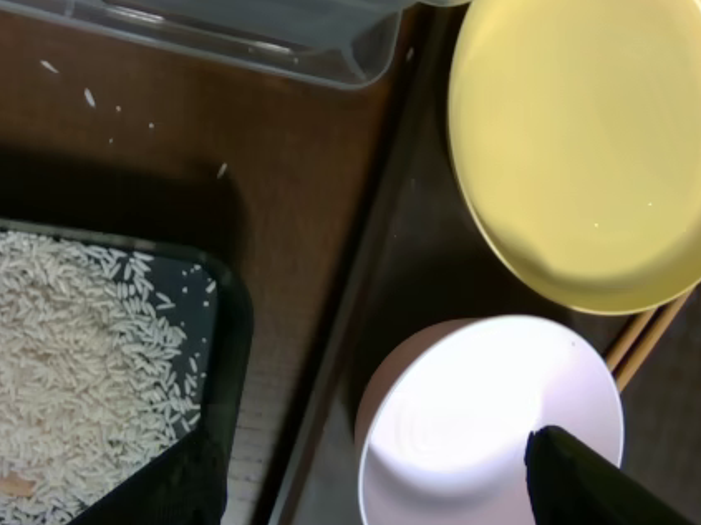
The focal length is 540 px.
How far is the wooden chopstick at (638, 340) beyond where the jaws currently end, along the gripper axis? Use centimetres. 17.3 cm forward.
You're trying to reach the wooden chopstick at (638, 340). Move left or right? I'm going with right.
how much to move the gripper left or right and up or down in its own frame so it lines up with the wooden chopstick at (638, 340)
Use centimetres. You'd move 14.5 cm right and 9.2 cm down.
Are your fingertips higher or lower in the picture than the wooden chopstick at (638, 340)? In the picture, the fingertips appear lower than the wooden chopstick at (638, 340).
